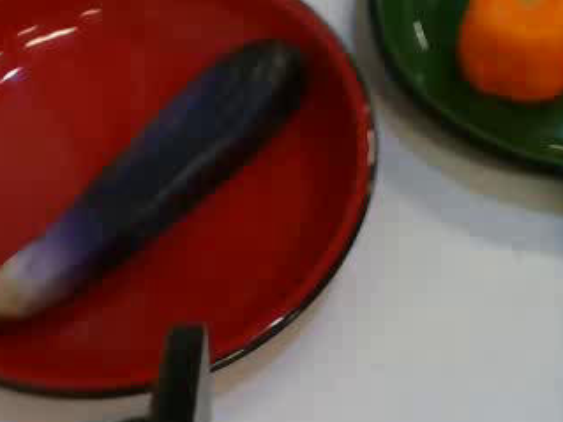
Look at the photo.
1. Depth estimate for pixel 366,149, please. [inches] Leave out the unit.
19.2
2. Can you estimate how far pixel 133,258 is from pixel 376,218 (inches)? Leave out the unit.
4.6
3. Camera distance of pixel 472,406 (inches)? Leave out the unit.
18.2
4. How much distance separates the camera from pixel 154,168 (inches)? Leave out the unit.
19.0
